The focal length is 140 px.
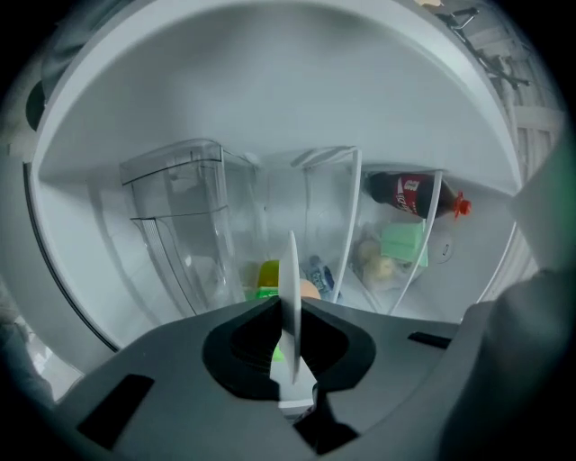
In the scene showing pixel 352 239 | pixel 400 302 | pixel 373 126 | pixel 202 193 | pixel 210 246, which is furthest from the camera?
pixel 352 239

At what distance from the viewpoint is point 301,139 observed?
0.13m

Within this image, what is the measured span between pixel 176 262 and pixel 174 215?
0.06 metres

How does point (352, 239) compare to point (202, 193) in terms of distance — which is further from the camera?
point (352, 239)

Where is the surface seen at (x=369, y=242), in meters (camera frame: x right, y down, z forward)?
(0.305, 0.045, 0.454)

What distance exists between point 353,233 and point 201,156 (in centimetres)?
52.8

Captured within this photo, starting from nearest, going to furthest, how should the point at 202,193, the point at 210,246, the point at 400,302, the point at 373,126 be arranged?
the point at 373,126, the point at 202,193, the point at 210,246, the point at 400,302

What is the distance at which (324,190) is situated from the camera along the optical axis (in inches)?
17.20

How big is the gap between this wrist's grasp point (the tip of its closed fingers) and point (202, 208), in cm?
12.3

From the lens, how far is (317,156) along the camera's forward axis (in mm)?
216

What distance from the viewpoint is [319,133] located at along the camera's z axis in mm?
111

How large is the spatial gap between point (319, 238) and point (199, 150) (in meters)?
0.46

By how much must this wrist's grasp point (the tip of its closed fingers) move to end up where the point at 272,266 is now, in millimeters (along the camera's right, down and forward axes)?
(-54, 65, 318)

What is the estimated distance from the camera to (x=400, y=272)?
1.158ft

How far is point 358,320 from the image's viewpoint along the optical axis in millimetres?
61

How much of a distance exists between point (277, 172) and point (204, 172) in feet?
1.05

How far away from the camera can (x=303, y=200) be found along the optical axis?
449 millimetres

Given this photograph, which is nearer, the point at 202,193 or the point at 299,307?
the point at 299,307

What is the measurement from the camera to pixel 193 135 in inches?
3.32

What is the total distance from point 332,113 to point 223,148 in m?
0.13

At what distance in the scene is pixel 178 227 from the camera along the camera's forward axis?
12.8 cm

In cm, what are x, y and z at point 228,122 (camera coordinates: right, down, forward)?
(-4.0, -7.4, 7.4)

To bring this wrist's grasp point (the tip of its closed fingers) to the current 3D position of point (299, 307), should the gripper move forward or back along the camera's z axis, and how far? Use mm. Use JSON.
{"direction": "back", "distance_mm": 22}

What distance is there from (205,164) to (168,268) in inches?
5.63

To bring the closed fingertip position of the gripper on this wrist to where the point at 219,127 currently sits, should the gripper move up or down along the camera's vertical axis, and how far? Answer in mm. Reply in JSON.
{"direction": "up", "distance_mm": 130}

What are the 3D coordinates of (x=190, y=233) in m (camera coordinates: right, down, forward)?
(-0.107, 0.004, 0.133)

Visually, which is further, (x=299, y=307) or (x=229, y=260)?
(x=229, y=260)
